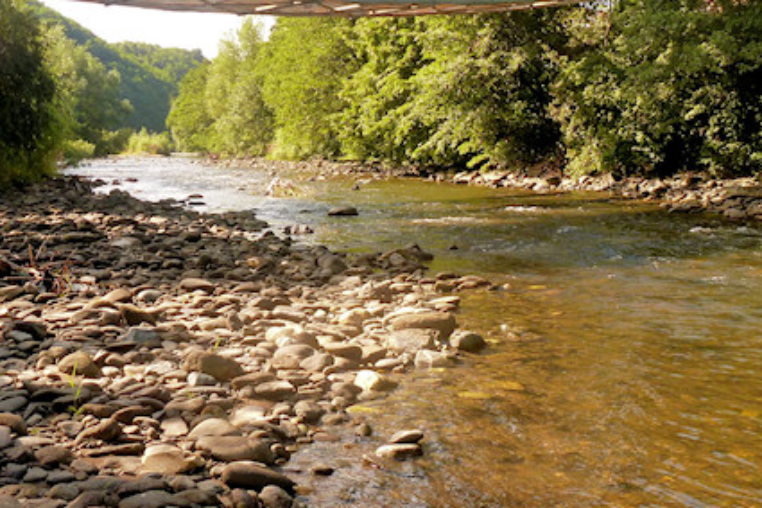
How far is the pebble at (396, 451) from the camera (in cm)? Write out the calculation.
Endpoints: (375, 453), (422, 451)
Actual span ≈ 33.6 cm
Span in pixels = √((422 - 375)² + (453 - 451)²) = 47 px
Focal length ≈ 800 px
Distance = focal length · actual span / span in pixels = 800 · 33.6 / 47 = 571.9 cm
